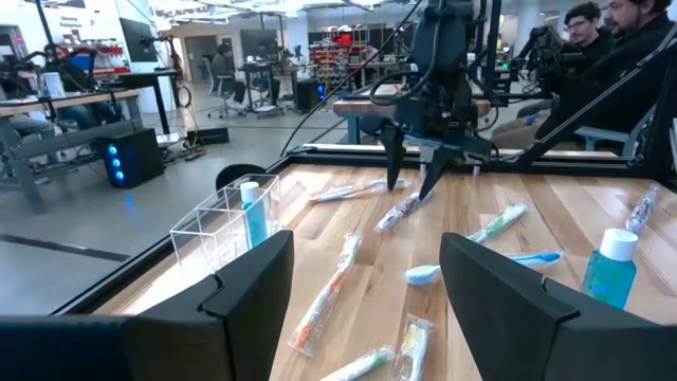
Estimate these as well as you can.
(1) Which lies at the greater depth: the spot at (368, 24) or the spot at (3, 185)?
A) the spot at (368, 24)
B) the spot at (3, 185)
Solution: A) the spot at (368, 24)
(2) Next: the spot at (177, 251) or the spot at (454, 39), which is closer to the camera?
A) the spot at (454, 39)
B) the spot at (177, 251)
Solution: A) the spot at (454, 39)
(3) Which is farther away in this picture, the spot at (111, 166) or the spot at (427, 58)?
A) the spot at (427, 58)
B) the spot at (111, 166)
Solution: B) the spot at (111, 166)
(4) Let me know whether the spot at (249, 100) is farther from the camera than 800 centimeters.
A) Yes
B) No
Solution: B) No
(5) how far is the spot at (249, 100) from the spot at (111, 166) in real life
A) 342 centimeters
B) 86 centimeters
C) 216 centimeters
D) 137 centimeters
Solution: C) 216 centimeters
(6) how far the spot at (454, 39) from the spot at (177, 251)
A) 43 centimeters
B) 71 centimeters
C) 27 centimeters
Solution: A) 43 centimeters
